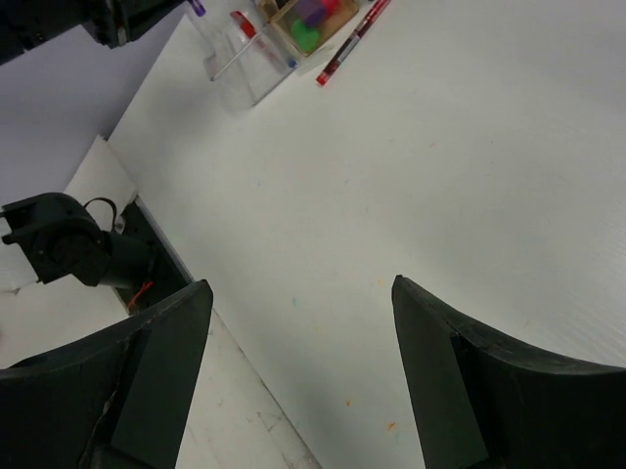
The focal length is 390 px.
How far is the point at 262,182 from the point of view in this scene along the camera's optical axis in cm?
41.3

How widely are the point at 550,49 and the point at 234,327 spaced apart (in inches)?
14.22

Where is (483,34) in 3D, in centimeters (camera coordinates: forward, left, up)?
(31.2, -13.8, 16.6)

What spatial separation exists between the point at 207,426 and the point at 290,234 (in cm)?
20.6

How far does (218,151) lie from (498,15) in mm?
316

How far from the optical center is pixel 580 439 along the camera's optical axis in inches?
1.94

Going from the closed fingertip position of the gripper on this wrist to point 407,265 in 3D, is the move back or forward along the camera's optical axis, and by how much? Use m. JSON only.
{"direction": "forward", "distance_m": 0.157}

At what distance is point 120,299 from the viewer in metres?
0.51

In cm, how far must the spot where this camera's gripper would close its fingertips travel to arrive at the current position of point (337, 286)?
19.0

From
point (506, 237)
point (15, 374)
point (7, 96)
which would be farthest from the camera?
point (7, 96)

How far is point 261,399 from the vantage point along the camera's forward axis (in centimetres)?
35.3

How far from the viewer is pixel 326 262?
349mm

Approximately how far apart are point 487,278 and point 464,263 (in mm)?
20

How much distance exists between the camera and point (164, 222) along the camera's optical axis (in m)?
0.49

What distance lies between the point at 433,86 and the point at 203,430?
0.39 m

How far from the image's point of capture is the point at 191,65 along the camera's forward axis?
538 mm

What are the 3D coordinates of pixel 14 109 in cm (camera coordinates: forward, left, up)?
(54.8, 43.1, 18.3)

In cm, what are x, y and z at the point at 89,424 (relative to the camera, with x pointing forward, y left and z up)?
(7.0, 4.1, -3.4)

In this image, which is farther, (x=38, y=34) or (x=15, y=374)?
(x=38, y=34)

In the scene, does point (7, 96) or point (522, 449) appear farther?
point (7, 96)

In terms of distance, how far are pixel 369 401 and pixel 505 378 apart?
0.26 metres

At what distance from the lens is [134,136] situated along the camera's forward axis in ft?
1.91

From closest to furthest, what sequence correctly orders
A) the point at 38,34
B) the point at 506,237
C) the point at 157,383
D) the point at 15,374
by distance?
the point at 15,374
the point at 157,383
the point at 506,237
the point at 38,34

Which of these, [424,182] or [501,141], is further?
[424,182]

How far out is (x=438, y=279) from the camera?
0.29 meters

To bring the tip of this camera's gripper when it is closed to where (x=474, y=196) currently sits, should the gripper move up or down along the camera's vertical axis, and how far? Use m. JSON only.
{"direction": "up", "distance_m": 0.050}

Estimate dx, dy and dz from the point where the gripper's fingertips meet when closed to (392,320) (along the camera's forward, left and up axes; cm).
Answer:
(15.4, -6.6, -4.7)
